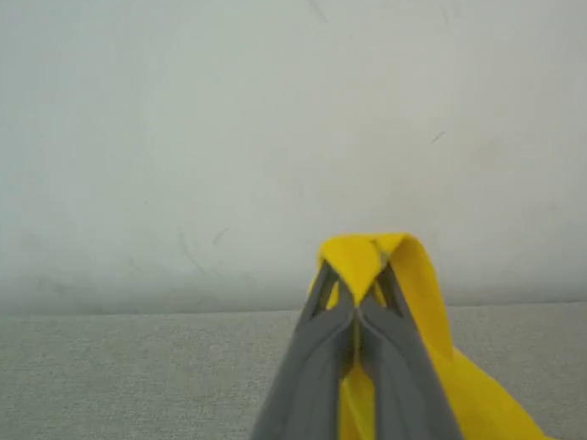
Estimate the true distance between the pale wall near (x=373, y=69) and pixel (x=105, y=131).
The actual distance between the pale wall near (x=373, y=69) and pixel (x=105, y=131) is close to 23.4 cm.
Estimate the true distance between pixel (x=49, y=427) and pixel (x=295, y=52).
The actual distance between pixel (x=49, y=427) and pixel (x=295, y=52) is close to 30.5 cm.
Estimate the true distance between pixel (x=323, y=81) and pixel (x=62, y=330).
The actual distance between pixel (x=323, y=81) and pixel (x=62, y=330) is close to 28.6 cm.
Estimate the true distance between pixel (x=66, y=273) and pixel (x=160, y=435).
The actual distance between pixel (x=66, y=273) and pixel (x=160, y=435) is close to 29.2 cm.
